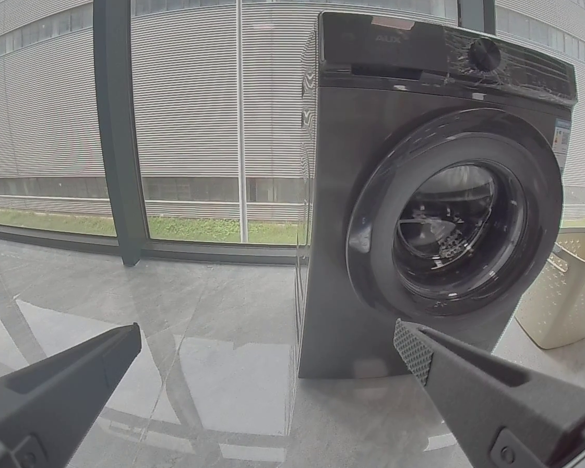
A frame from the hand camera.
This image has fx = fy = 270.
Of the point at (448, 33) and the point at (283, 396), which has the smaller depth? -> the point at (448, 33)
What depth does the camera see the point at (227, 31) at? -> roughly 84.0 cm
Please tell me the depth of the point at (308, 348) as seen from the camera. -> roughly 64.1 cm
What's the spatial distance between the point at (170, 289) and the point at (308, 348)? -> roughly 64.8 cm
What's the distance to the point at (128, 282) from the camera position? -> roughly 102.7 cm
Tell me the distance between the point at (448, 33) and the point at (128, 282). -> roughly 129.7 cm
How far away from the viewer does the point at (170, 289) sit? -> roughly 102.4 cm
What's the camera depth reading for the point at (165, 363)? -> roughly 71.7 cm
